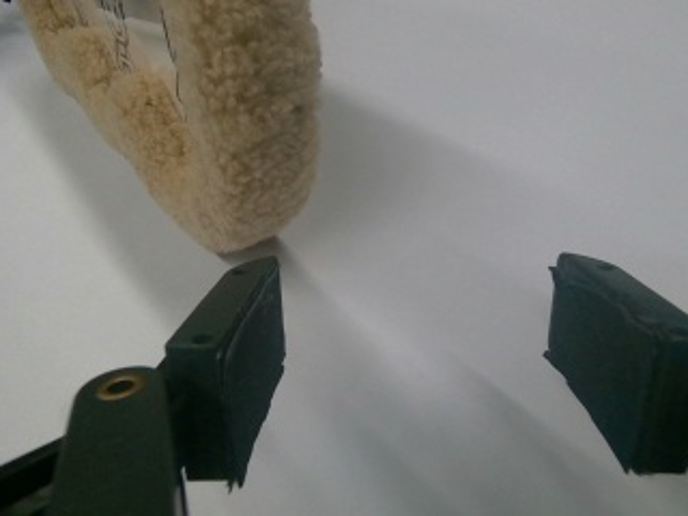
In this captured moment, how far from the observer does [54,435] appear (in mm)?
145

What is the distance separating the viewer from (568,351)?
0.087 metres

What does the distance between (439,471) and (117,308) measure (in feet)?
0.411

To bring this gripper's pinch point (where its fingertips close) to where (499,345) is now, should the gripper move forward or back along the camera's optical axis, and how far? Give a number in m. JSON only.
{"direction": "forward", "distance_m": 0.025}

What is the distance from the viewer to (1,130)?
0.283m

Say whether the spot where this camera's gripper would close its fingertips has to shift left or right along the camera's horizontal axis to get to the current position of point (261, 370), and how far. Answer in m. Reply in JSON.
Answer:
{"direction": "left", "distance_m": 0.031}

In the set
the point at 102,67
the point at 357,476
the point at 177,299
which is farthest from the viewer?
the point at 102,67

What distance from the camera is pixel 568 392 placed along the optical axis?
0.124m

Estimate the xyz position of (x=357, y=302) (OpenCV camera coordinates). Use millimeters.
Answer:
(5, 15, 156)

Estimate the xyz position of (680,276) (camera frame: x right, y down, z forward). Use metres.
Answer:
(0.106, 0.006, 0.139)

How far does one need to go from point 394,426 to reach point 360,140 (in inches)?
5.27

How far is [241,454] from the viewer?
71mm

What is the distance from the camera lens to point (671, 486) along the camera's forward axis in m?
0.087

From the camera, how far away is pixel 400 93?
0.774ft

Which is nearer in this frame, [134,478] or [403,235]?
[134,478]

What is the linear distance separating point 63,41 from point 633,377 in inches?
10.29

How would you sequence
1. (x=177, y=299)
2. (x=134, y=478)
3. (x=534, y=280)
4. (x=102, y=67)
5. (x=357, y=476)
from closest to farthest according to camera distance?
(x=134, y=478)
(x=357, y=476)
(x=534, y=280)
(x=177, y=299)
(x=102, y=67)

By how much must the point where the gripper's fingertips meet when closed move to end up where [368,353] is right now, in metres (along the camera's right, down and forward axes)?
(-0.009, 0.023, 0.032)

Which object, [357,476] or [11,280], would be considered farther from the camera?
[11,280]

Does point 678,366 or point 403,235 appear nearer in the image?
point 678,366

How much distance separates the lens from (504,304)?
0.477 ft

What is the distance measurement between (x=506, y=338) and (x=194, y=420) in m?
0.099

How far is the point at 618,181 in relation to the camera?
17.0 cm

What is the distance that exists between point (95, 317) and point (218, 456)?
12.7 cm

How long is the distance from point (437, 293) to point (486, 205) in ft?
0.146

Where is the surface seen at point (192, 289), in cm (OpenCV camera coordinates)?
(-5.4, 1.1, 17.4)

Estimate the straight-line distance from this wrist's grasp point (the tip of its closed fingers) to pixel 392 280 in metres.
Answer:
0.048
